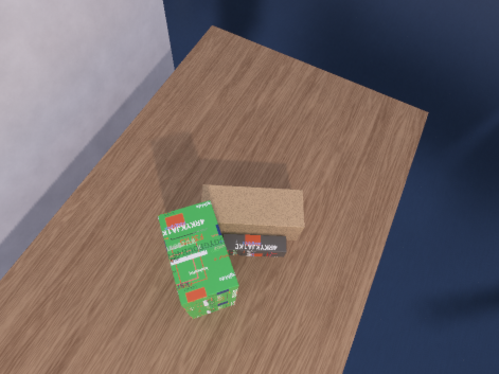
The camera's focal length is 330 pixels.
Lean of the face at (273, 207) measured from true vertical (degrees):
90
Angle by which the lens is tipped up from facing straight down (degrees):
28
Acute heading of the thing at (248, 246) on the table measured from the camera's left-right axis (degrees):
1
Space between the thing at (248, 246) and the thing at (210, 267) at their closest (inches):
0.3
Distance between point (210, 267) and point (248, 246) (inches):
6.9
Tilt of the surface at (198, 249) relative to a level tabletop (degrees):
0
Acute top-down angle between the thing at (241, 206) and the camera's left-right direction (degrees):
1
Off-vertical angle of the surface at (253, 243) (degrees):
90
